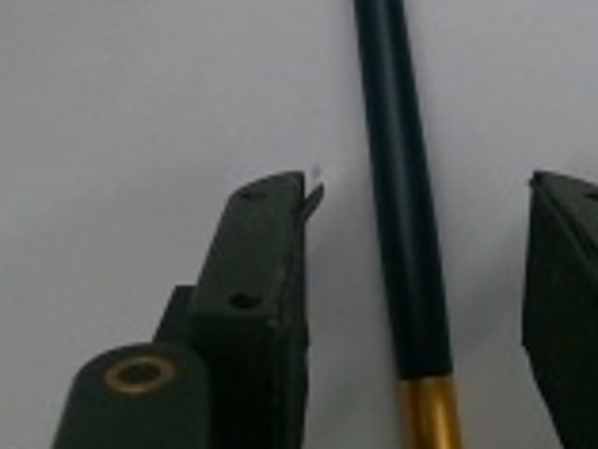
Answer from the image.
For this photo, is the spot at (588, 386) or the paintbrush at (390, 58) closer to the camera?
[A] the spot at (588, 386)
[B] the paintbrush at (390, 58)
[A]
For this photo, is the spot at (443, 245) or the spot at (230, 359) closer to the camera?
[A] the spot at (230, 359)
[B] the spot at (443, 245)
[A]
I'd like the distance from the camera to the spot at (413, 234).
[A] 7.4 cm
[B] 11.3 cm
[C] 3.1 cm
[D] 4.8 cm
[B]
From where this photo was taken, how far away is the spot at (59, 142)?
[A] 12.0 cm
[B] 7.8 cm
[A]
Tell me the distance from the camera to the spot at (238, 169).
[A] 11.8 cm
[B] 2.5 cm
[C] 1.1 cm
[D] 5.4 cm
[A]
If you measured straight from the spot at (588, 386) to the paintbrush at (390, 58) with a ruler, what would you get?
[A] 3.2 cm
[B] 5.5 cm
[B]
